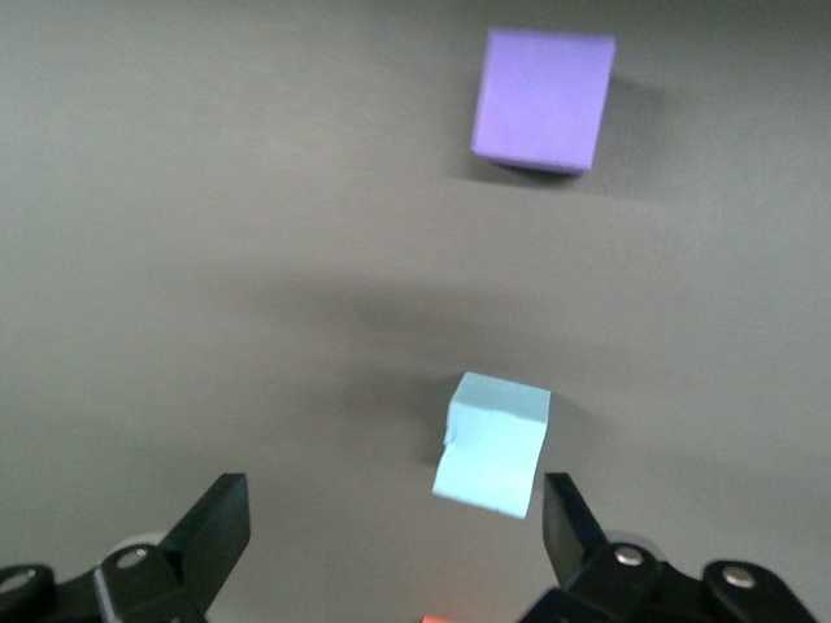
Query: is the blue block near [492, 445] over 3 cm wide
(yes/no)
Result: Yes
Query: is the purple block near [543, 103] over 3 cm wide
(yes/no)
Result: Yes
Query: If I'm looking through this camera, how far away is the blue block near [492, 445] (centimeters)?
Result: 29.6 cm
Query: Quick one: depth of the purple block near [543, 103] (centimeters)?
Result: 25.3 cm
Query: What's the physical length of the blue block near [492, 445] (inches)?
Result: 3.2 in
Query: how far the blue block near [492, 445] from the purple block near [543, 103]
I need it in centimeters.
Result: 19.0 cm
